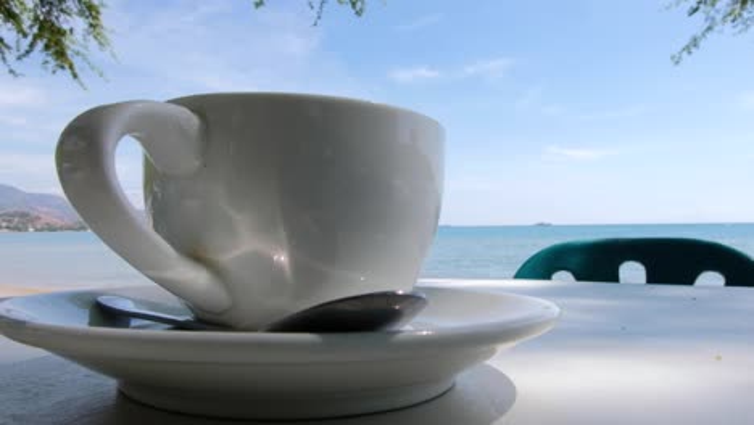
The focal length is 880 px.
longest side of the white coffee cup: 4 inches
more distant: the cup handle at 111,202 or the spoon handle at 150,314: The spoon handle
physical length of the cup rim: 3 inches
depth reading for the white coffee cup: 10 inches
